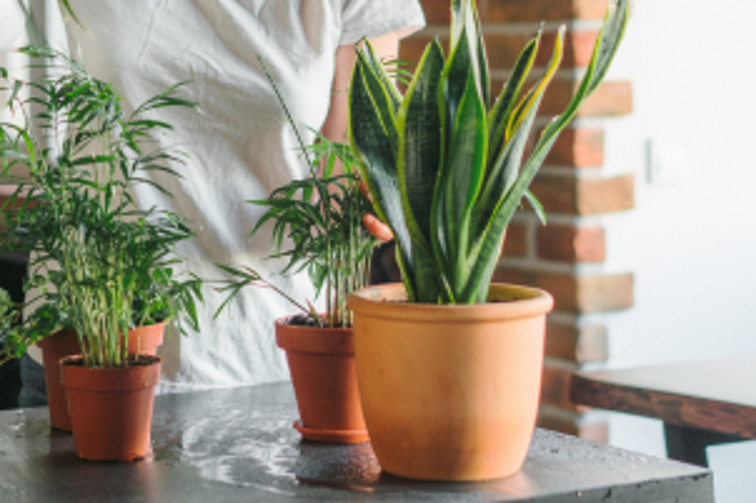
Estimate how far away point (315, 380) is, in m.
1.20
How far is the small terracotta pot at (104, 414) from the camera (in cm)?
113.5
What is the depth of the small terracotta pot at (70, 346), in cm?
119.9
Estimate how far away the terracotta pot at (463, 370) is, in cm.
107.5
